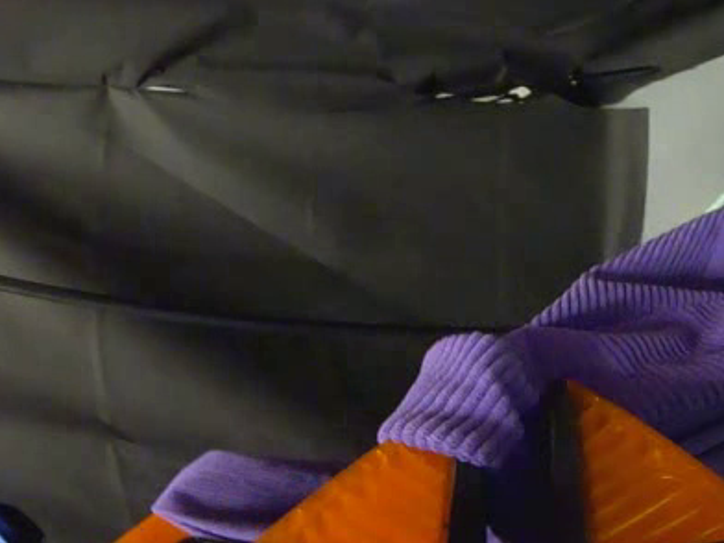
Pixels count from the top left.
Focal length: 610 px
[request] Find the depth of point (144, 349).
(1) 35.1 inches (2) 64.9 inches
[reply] 1
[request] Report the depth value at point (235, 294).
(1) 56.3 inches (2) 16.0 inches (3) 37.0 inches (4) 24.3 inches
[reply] 3
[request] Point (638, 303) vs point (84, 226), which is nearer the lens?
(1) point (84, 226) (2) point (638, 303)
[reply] 2
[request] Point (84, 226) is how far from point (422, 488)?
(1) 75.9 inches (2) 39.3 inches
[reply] 2
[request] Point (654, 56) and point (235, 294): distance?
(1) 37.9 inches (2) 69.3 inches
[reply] 1
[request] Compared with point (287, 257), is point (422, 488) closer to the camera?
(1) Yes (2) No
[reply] 1
